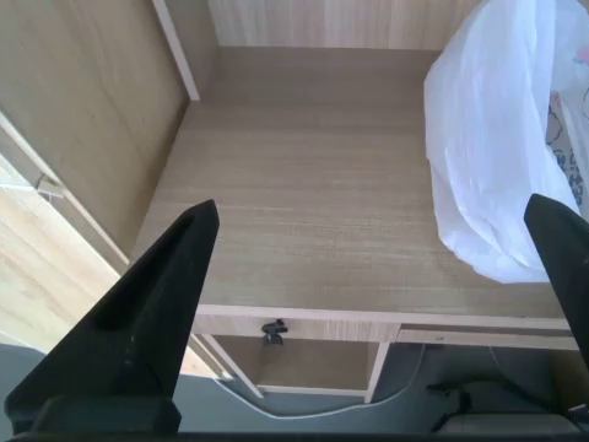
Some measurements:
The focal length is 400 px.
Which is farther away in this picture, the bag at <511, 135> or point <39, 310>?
Point <39, 310> lies farther out.
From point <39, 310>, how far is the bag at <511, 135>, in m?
Around 0.738 m.
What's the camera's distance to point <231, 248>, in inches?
About 17.9 in from the camera.
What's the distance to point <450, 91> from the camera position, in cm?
Depth: 42.0 cm.
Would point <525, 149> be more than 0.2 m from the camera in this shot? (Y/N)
Y
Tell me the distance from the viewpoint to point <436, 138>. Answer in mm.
About 443 mm.
